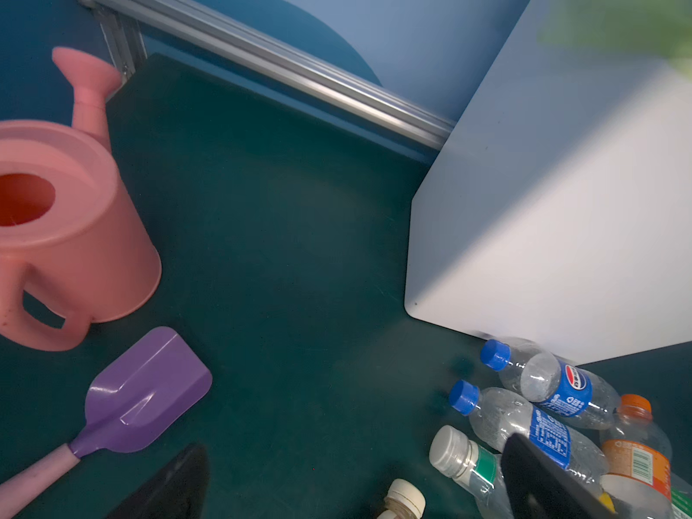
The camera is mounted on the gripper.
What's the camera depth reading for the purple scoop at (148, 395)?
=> About 23.1 centimetres
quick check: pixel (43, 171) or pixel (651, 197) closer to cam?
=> Pixel (651, 197)
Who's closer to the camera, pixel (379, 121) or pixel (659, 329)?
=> Pixel (659, 329)
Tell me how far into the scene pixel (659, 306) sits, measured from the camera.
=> About 23.9 centimetres
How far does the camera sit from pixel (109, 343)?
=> About 25.3 centimetres
